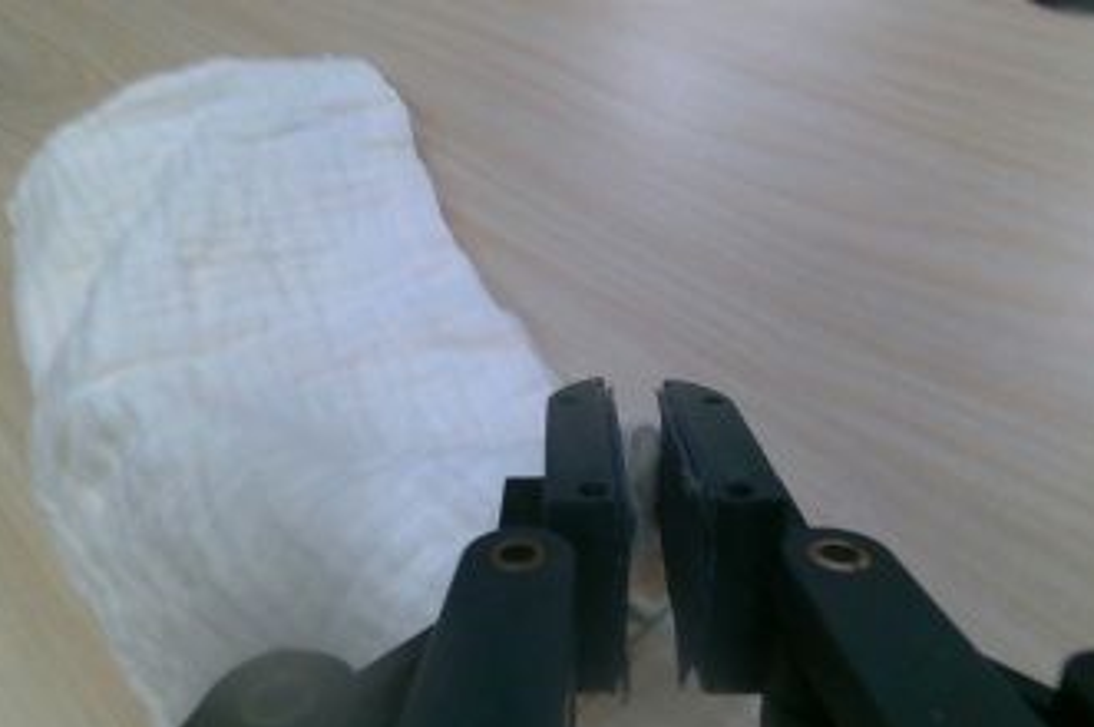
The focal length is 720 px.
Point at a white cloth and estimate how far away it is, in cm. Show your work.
Pixel: (292, 384)
Opposite edges: (36, 487), (465, 259)
Apparent span = sqrt((465 - 36)^2 + (487 - 259)^2) = 486 px
Physical span: about 12.9 cm
Distance from the camera = focal length * physical span / apparent span = 720 * 12.9 / 486 = 19.1 cm
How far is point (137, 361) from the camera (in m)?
0.19
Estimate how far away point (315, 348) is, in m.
0.19
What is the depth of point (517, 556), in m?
0.07
